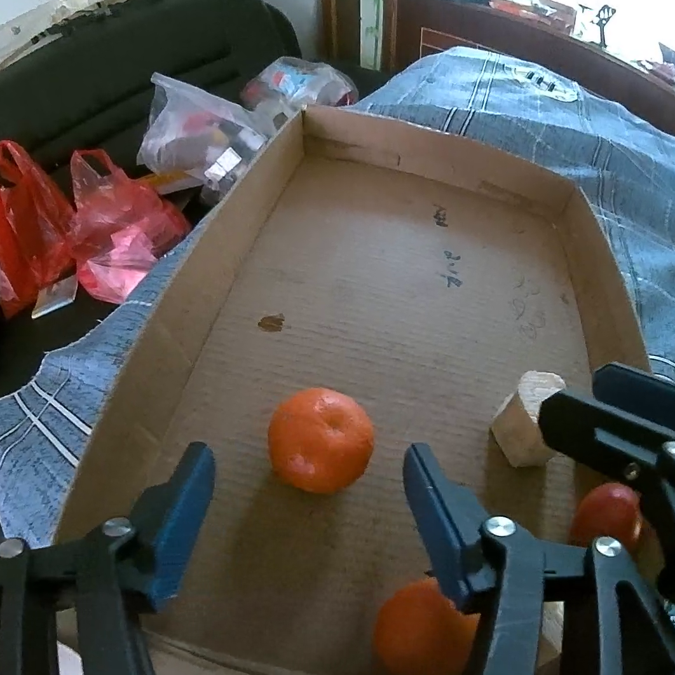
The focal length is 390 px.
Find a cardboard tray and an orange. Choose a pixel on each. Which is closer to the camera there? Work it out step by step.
Cardboard tray: pixel (225, 274), depth: about 17.4 cm
Orange: pixel (320, 449), depth: about 11.2 cm
Depths: 11.2 < 17.4
Closer: orange
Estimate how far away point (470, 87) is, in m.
0.38
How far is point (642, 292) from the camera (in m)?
0.20
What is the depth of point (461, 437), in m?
0.15
